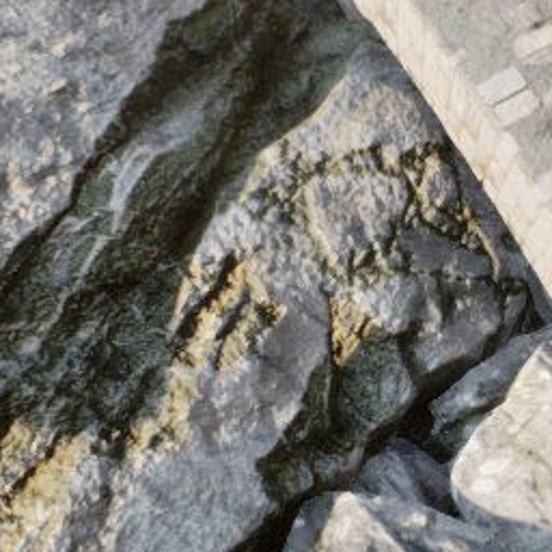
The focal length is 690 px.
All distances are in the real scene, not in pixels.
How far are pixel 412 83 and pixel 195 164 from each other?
3.84 meters

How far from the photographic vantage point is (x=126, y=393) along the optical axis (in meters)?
8.82

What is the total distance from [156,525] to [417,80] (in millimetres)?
7650

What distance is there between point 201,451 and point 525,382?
4563 millimetres

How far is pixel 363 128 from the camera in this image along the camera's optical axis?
1076 centimetres

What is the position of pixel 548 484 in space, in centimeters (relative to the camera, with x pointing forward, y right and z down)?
(818, 348, 266)

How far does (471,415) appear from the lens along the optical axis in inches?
378

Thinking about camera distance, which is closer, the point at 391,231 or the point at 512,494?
the point at 512,494

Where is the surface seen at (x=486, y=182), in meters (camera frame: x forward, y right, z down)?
(10.37, 3.29, -1.44)

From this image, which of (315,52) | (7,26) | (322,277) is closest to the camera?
(322,277)

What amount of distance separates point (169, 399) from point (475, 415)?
429 cm

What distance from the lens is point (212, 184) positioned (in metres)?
10.5

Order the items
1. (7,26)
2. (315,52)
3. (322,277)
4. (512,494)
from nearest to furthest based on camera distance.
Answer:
(512,494) → (322,277) → (7,26) → (315,52)

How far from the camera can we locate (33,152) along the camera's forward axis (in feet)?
31.4

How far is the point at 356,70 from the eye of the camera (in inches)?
445

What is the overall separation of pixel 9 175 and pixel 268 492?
505 centimetres

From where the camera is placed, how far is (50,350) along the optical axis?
8899 mm

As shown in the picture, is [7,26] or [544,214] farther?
[7,26]

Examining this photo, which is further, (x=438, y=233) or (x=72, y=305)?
(x=438, y=233)

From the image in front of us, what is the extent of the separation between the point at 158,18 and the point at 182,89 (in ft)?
3.55

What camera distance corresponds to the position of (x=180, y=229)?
33.0ft

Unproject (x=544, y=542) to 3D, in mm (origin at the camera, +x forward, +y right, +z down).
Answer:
(7646, 3219, 3199)

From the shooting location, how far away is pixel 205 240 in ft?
31.6
